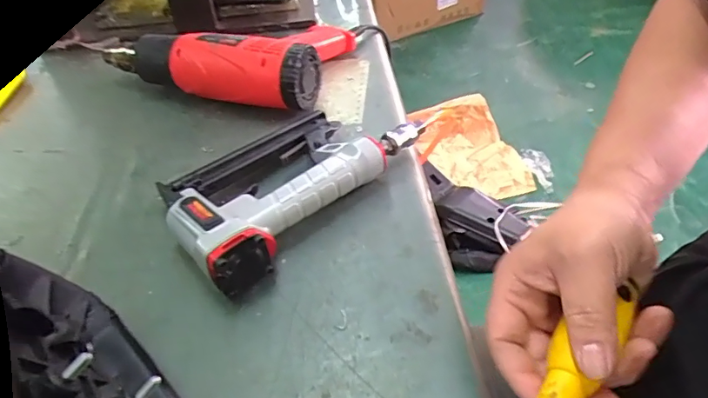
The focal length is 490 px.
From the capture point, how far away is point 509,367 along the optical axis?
287 mm

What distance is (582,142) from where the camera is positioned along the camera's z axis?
1673 millimetres

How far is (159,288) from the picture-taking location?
0.378 metres

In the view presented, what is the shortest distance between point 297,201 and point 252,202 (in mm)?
36

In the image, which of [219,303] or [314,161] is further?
[314,161]

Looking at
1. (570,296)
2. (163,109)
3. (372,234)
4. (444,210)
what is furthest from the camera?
(444,210)

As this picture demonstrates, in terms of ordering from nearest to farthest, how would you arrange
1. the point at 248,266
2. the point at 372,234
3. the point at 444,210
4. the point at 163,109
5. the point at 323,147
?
the point at 248,266, the point at 372,234, the point at 323,147, the point at 163,109, the point at 444,210

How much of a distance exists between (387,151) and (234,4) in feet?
1.238

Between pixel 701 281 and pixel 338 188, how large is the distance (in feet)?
0.859

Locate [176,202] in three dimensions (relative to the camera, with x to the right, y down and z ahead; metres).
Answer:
(-0.141, 0.002, 0.390)

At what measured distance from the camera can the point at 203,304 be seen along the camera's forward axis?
36.9cm

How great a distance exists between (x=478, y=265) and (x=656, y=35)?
975 mm

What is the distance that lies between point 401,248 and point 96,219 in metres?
0.268

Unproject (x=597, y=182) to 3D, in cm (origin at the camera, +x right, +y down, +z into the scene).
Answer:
(15.6, -1.0, 31.5)

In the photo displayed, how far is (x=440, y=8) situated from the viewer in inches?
91.80

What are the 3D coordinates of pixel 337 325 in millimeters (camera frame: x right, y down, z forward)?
(-12, 90, 348)

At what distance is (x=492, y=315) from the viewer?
30.5cm

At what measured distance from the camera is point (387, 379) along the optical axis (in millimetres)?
316

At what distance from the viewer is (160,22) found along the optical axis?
27.35 inches

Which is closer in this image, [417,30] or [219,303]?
[219,303]

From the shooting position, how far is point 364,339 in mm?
339

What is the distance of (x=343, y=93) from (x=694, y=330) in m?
0.407
